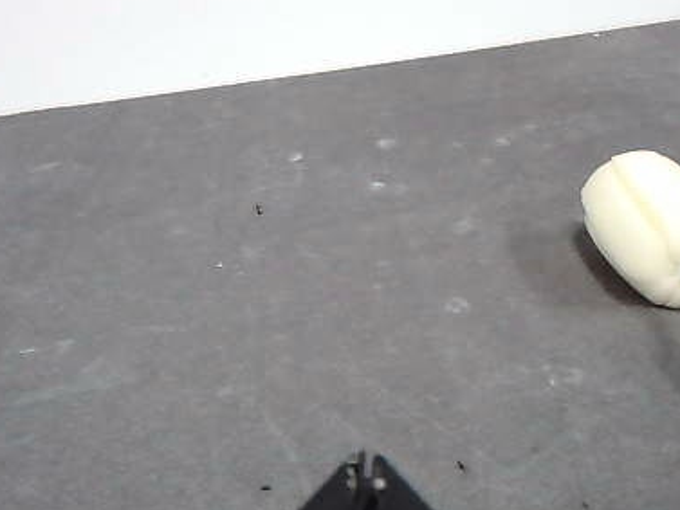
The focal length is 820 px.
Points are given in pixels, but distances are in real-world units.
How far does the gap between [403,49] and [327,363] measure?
0.460 metres

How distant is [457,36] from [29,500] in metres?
0.575

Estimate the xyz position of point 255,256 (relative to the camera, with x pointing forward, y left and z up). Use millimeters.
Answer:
(456, 47, -1)

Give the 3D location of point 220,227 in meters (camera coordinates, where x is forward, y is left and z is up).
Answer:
(0.495, 0.071, 0.016)

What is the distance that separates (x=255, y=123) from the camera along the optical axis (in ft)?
2.141

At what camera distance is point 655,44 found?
707 mm

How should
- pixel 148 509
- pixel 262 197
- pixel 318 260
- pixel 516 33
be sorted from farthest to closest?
pixel 516 33
pixel 262 197
pixel 318 260
pixel 148 509

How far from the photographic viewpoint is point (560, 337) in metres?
0.354

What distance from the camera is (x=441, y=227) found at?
0.461 metres

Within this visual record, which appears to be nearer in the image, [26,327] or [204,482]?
[204,482]

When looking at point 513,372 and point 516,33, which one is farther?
point 516,33

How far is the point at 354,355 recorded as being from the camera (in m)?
0.361

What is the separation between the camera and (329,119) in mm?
638

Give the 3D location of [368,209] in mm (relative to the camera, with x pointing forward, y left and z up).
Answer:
(491, -17, 27)

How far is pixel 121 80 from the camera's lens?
736 millimetres

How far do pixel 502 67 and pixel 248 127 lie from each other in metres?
0.223

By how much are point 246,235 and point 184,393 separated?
0.148 m

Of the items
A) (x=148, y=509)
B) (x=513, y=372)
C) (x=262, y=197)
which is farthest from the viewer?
(x=262, y=197)

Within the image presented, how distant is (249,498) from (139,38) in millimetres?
527

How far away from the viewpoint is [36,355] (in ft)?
1.287

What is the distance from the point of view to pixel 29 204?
55.9cm

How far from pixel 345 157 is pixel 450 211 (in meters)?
0.116

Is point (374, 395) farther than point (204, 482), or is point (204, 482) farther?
point (374, 395)
